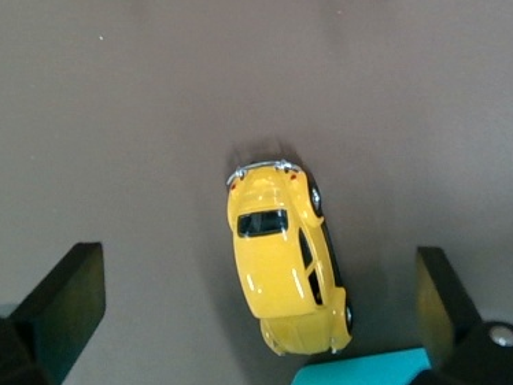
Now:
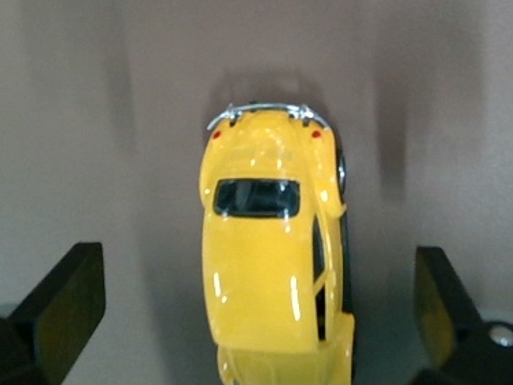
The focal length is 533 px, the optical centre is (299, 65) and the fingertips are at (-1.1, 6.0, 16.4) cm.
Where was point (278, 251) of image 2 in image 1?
[282, 254]
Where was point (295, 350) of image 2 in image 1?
[302, 312]
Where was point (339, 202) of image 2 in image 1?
[315, 216]
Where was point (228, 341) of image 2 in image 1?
[264, 315]
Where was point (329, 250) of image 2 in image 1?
[314, 247]
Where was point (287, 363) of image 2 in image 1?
[302, 324]
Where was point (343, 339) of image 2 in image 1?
[337, 304]
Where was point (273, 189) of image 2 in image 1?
[274, 215]
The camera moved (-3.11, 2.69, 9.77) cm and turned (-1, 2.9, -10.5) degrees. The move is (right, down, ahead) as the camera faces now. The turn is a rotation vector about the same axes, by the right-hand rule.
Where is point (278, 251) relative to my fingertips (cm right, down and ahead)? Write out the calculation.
Match in image 1: (282, 254)
Lens distortion: small
With the camera's turn undone = (282, 254) rotated by (1, -2.9, 10.5) degrees = (222, 236)
Parallax in x = 222 − 278 = -56 px
Pixels from centre = 222 − 299 = -77 px
Depth = (focal length × move right − pixels from centre × move ahead) ÷ parallax = (533 × (-3.11) − (-77) × 9.77) ÷ (-56) = (-1657.63 − (-752.29)) ÷ (-56) = -905.34 ÷ (-56) = 16.2 cm
Right of the camera = (x − centre x) × depth ÷ focal length = (278 − 299) × 16.2 ÷ 533 = -0.6 cm
Down from the camera = (y − centre y) × depth ÷ focal length = (251 − 65) × 16.2 ÷ 533 = 5.7 cm
Offset = (right, down, depth) − fingertips = (-0.6, 5.7, 16.2) − (-1.1, 6.0, 16.4) = (0.5, -0.3, -0.2) cm
Is that point where the fingertips would close? yes
